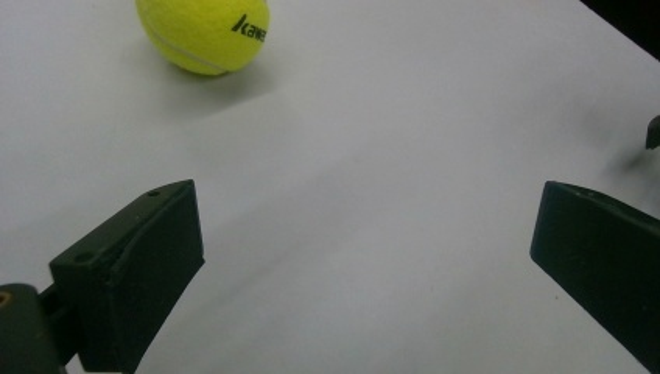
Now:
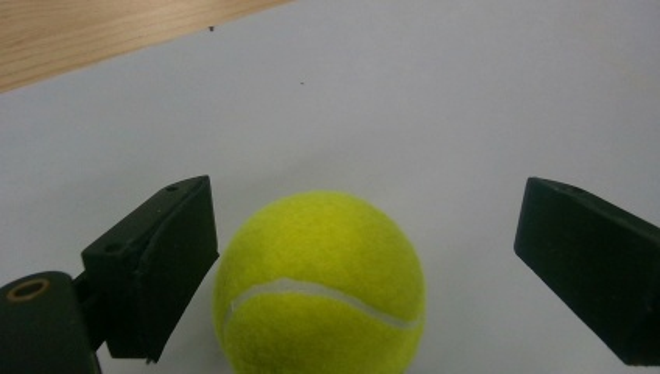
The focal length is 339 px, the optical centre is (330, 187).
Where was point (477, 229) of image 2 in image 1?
[339, 39]
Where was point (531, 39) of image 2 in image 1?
out of view
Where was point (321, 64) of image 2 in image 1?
out of view
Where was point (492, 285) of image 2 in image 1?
[348, 67]
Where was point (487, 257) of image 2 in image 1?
[346, 53]
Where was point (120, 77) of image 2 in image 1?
out of view
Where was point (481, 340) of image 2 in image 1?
[338, 92]
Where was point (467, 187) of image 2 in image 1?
[333, 18]
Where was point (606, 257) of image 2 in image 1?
on the gripper
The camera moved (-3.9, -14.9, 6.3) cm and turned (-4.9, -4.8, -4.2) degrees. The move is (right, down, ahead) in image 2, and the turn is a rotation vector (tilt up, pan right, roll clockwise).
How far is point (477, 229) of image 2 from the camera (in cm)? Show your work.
Same point in image 1: (339, 39)
Lens distortion: small
Corrected for the turn = (339, 39) rotated by (4.9, 4.8, 4.2) degrees = (381, 4)
Shift in y = 4 - 229 = -225 px
Pixels from centre = 4 - 187 = -183 px
Depth = (focal length * move down - pixels from centre * move ahead) / shift = (339 * (-14.9) - (-183) * 6.3) / (-225) = (-5051.1 - (-1152.9)) / (-225) = -3898.2 / (-225) = 17.3 cm
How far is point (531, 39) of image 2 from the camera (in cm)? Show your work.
Same point in image 1: out of view, so can't triangulate
Depth by eye ~ 23.6 cm
